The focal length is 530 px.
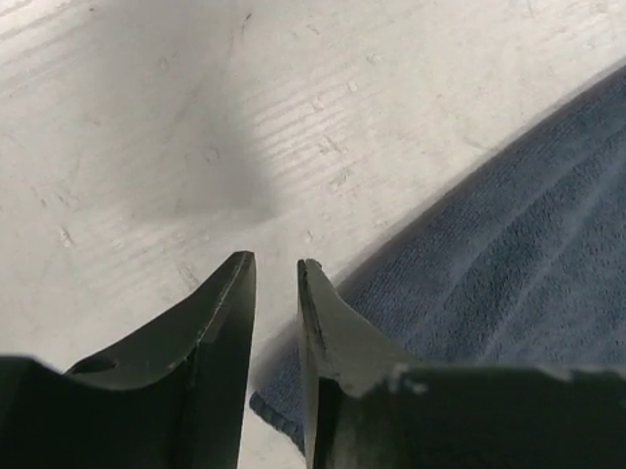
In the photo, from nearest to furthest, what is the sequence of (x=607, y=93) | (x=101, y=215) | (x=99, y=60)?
(x=99, y=60) < (x=101, y=215) < (x=607, y=93)

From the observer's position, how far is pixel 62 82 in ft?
0.45

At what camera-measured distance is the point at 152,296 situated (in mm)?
174

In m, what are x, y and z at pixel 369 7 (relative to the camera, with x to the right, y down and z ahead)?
(0.016, -0.064, 0.146)

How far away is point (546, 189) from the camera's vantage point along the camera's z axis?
18.9 cm

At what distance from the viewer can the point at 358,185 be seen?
0.568 feet

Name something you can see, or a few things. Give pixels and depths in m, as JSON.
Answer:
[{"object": "navy towel", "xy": [577, 228], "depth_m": 0.201}]

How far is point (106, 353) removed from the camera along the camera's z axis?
8.0 cm

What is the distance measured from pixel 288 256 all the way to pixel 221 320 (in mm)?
85

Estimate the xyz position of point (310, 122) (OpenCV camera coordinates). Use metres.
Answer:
(-0.001, -0.034, 0.159)

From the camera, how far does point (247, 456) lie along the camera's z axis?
0.728 ft

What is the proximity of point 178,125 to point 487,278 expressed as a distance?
4.94 inches

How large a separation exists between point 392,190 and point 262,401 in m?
0.10

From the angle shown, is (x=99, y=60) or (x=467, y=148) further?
(x=467, y=148)

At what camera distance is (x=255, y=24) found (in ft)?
0.46

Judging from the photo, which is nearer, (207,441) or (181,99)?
(207,441)

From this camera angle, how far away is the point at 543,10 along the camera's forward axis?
0.16m

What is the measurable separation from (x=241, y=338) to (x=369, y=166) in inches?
3.00
